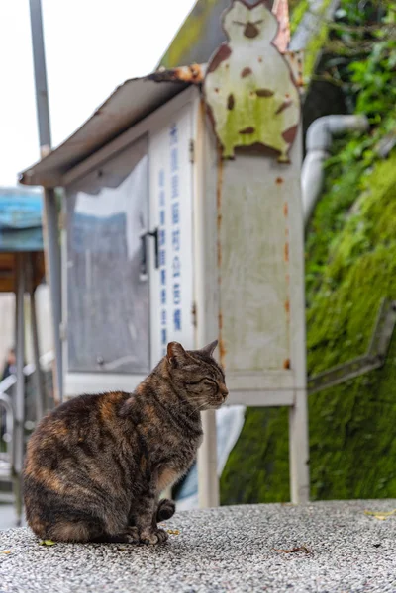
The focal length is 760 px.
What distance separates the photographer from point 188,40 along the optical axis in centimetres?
488

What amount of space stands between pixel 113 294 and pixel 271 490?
1952mm

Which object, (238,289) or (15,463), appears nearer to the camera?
(238,289)

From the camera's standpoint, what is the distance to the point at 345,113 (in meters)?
8.92

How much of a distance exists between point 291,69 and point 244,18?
410 mm

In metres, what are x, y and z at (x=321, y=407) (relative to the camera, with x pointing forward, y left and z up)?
(5.94, -0.96, -0.87)

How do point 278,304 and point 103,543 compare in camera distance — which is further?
point 278,304

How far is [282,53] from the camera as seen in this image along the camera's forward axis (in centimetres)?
456

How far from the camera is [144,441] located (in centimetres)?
319

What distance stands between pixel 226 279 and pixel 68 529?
5.92 feet

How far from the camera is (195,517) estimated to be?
12.9ft

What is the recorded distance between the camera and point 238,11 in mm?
4473

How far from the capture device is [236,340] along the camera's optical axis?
4.41 meters

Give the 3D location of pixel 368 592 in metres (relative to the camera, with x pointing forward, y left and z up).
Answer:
(2.39, -0.54, -0.93)

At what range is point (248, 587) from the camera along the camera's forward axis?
245 centimetres

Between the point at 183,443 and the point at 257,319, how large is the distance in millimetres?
1419

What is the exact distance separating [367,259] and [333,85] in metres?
3.23

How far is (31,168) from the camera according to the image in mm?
6004

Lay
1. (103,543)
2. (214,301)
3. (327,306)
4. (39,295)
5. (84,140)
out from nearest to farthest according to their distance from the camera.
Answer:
1. (103,543)
2. (214,301)
3. (84,140)
4. (327,306)
5. (39,295)

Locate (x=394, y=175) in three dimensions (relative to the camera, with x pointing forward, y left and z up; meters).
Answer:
(6.79, -1.74, 1.08)

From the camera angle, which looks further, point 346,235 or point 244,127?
point 346,235

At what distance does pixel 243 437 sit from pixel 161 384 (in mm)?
3148

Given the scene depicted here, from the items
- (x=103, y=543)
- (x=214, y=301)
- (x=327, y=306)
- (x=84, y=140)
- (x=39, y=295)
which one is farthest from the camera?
(x=39, y=295)
